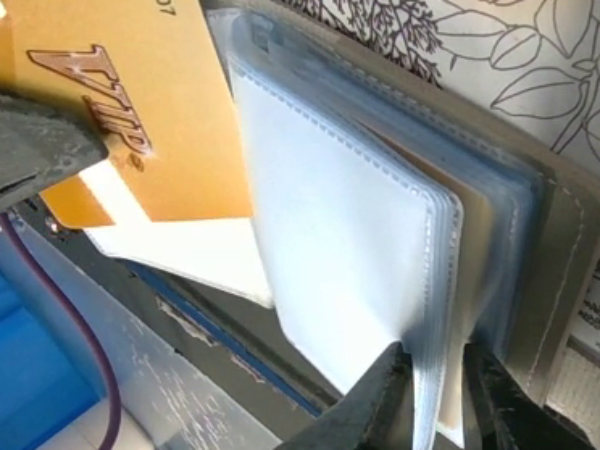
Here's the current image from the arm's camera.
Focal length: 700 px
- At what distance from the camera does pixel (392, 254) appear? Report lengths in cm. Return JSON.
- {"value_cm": 12.7}
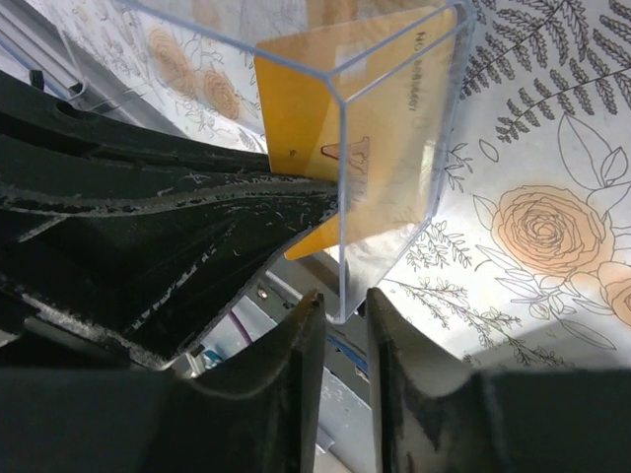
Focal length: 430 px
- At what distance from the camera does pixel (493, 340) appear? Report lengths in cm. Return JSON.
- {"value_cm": 20.0}
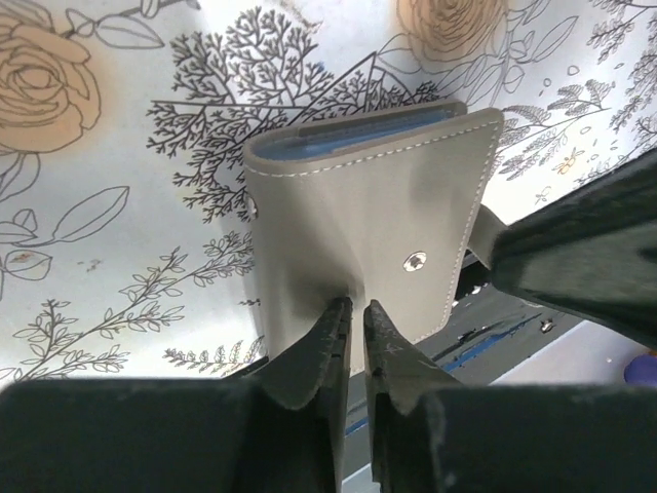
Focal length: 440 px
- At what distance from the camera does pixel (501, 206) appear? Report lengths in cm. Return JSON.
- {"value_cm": 18.8}
